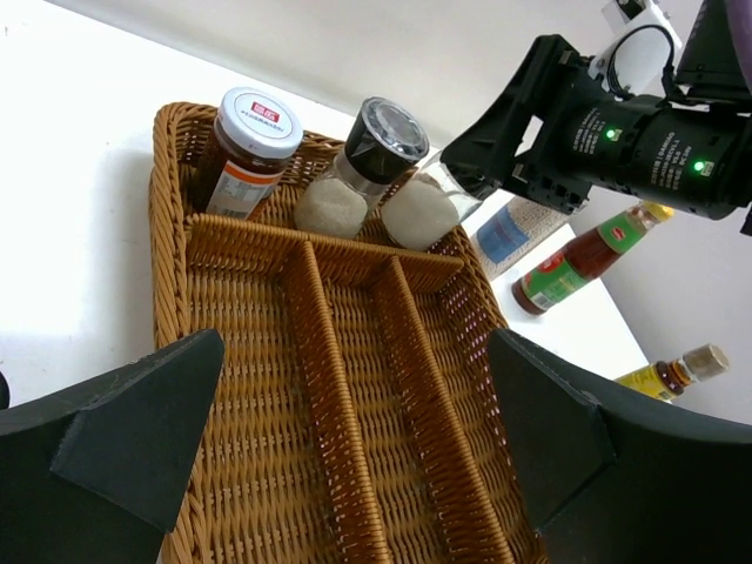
Prompt: Left or right of the gripper: the jar at (256, 132)?
Response: left

Prompt: How far away along the pointing direction is the jar at (256, 132) from the gripper fingertips in cm?
Response: 20.3 cm

